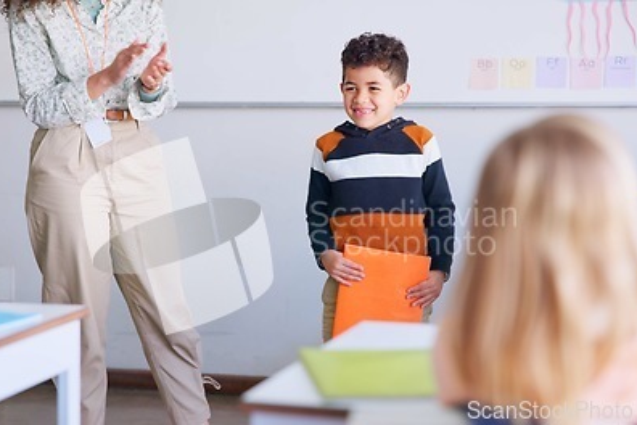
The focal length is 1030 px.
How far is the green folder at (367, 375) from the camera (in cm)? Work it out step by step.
Opposite edges: (307, 372), (433, 375)
True size ≈ 17.5 cm
Size in pixels = √((433 − 307)² + (375 − 372)²) = 126 px
Distance = focal length × true size ÷ size in pixels = 1030 × 17.5 ÷ 126 = 143.1 cm
